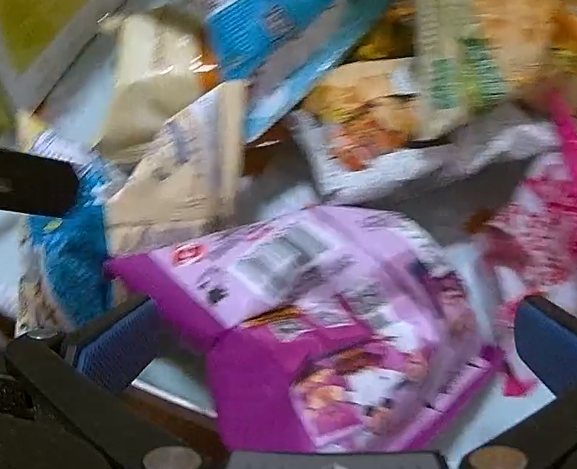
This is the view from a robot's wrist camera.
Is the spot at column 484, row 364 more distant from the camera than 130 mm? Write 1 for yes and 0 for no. 1
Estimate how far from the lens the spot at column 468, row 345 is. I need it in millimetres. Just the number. 195
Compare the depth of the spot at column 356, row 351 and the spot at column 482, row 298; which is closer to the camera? spot at column 356, row 351
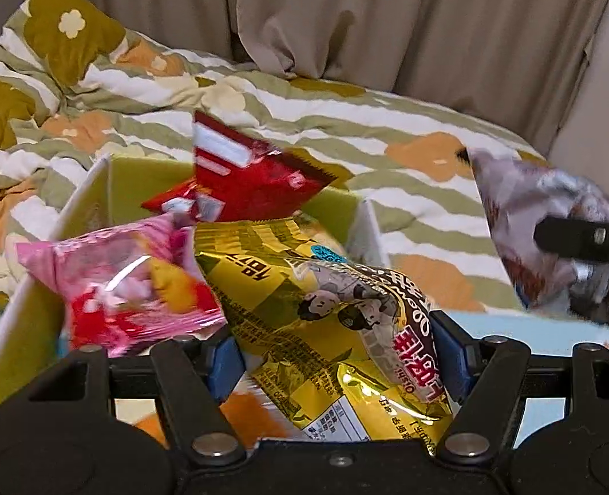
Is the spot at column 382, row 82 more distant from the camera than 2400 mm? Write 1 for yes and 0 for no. 0
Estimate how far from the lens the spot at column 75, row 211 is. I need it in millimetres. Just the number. 300
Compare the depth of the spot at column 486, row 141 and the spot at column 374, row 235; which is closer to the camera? spot at column 374, row 235
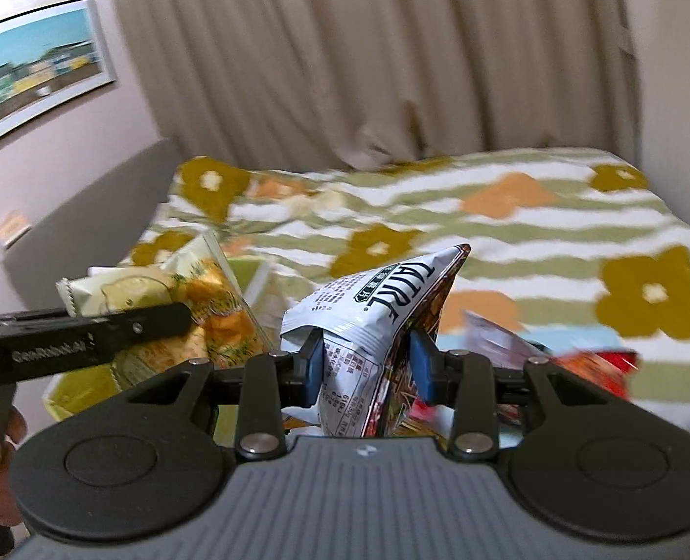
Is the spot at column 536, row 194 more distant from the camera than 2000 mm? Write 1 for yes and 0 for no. 0
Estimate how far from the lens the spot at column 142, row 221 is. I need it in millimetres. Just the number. 1413
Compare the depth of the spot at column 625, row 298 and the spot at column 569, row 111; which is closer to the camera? spot at column 625, row 298
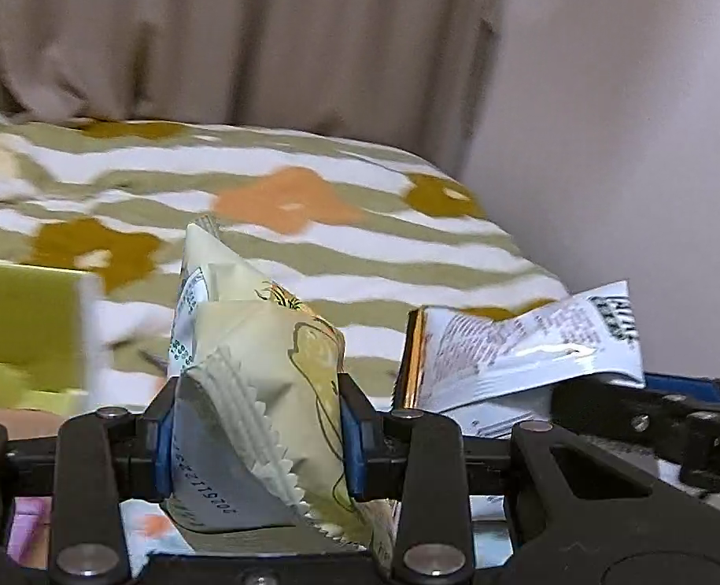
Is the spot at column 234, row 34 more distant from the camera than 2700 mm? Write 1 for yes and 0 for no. 0
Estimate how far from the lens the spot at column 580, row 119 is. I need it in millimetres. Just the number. 1169
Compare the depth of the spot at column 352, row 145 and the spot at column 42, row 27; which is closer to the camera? spot at column 42, row 27
